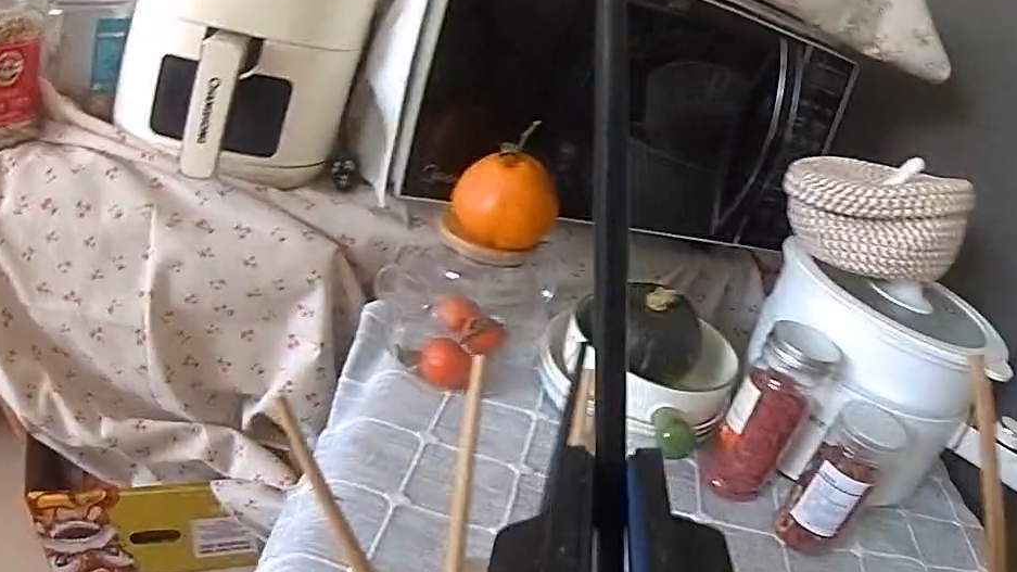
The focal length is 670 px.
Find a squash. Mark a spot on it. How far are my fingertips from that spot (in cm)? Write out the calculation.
Where the fingertips would meet: pixel (606, 475), depth ≈ 13.1 cm
Squash: pixel (501, 203), depth ≈ 48.1 cm
Forward = object depth - fingertip depth = 48.1 - 13.1 = 35.0 cm
Right of the fingertips ≈ -7.7 cm
Down from the fingertips ≈ -10.6 cm
Total distance = √(forward² + right² + down²) = √(35.0² + (-7.7)² + (-10.6)²) = 37.4 cm
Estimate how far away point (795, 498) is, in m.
0.491
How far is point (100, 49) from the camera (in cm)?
47.5
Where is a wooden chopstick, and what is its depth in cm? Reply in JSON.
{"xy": [344, 536], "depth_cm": 19.5}
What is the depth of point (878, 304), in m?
0.530
